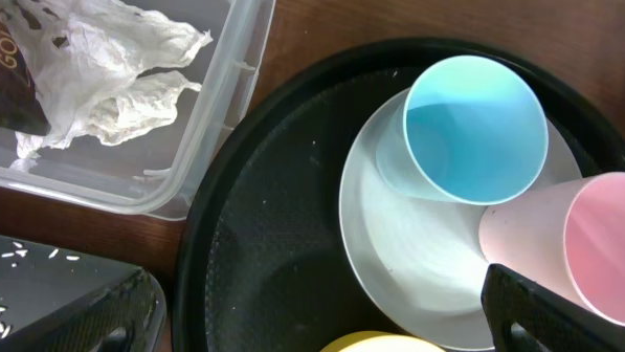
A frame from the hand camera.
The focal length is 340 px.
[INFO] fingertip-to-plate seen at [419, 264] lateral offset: 71 mm right.
